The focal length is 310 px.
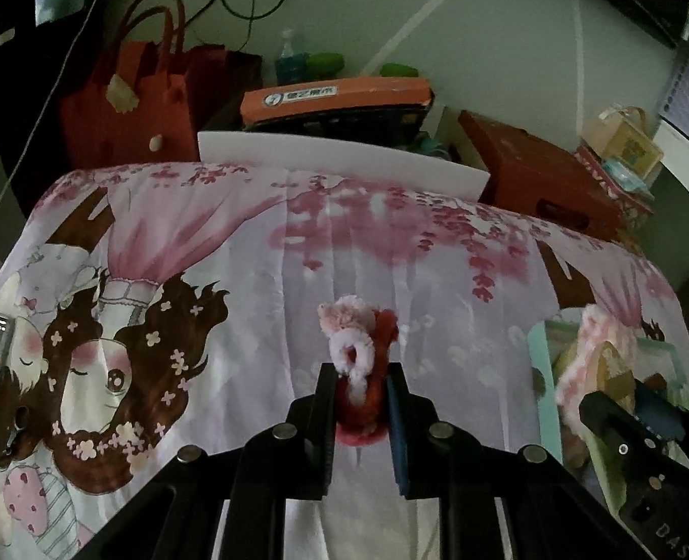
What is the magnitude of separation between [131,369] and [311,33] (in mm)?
646

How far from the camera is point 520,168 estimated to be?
1.404 ft

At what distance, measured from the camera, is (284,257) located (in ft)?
0.918

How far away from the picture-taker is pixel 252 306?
0.242m

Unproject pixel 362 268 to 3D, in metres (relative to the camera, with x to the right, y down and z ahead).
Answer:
(0.017, -0.011, 0.287)

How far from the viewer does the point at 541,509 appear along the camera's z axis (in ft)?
0.134

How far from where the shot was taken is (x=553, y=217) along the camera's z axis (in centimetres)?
46.7

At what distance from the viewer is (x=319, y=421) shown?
0.080 metres

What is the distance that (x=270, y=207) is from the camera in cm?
32.3

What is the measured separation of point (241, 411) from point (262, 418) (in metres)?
0.015

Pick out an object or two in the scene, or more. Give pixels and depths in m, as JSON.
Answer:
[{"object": "white board", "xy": [339, 158], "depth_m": 0.385}, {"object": "printed pink cloth", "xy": [258, 269], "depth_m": 0.267}, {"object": "red carton", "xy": [541, 173], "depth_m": 0.433}, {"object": "orange case", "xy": [334, 97], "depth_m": 0.328}, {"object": "red bag", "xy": [126, 112], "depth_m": 0.335}]

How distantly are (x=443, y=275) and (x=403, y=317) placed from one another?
71 millimetres

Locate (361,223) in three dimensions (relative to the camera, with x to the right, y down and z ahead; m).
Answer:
(0.018, -0.060, 0.327)

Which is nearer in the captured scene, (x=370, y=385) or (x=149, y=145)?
(x=370, y=385)

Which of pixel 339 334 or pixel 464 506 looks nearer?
pixel 464 506

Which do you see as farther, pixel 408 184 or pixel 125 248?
pixel 408 184

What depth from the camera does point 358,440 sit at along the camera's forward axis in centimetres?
10.6

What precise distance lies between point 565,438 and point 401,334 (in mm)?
171
